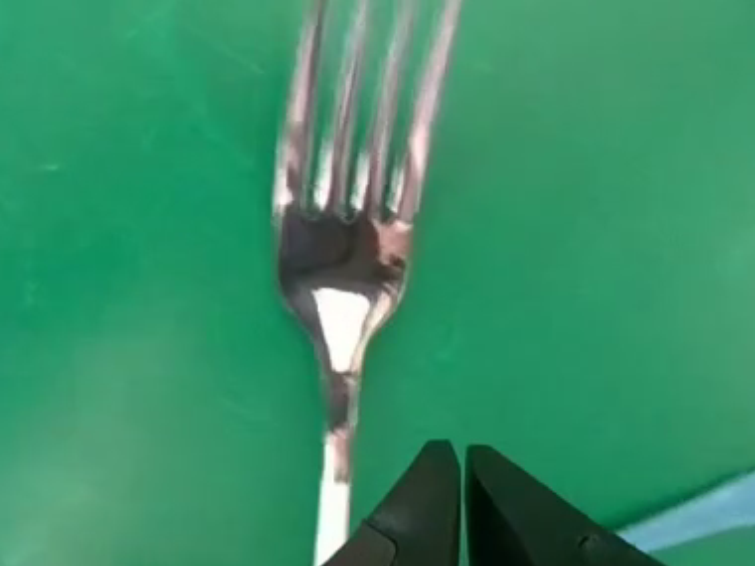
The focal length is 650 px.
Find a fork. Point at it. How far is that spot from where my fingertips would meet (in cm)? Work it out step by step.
Where the fingertips would meet: at (462, 470), depth ≈ 11.0 cm
Fork: at (346, 211), depth ≈ 12.1 cm
Ahead = object depth − fingertip depth = 12.1 − 11.0 = 1.1 cm
Right of the fingertips ≈ -2.1 cm
Down from the fingertips ≈ -4.6 cm
Distance = √(ahead² + right² + down²) = √(1.1² + (-2.1)² + (-4.6)²) = 5.2 cm
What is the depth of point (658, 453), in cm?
16.8
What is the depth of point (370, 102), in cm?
11.7
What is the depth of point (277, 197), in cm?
11.8
